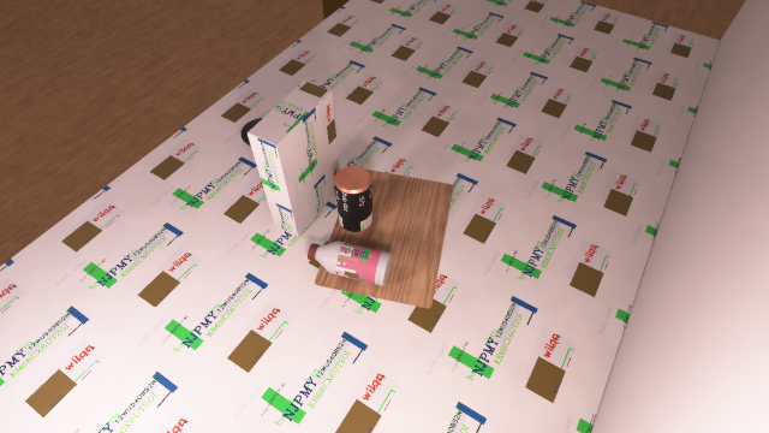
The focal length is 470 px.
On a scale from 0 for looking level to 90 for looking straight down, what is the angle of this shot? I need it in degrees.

53 degrees

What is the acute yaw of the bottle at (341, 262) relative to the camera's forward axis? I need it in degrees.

75 degrees

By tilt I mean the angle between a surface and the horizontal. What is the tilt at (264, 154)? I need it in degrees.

90 degrees

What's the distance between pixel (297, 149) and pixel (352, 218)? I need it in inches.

6.7in

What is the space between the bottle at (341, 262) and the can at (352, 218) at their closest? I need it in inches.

1.9in

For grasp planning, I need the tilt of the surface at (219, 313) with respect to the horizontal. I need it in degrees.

0 degrees

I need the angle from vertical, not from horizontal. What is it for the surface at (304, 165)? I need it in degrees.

0 degrees

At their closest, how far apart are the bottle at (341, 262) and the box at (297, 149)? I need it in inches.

2.0in

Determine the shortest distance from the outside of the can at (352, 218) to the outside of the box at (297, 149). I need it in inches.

1.6in

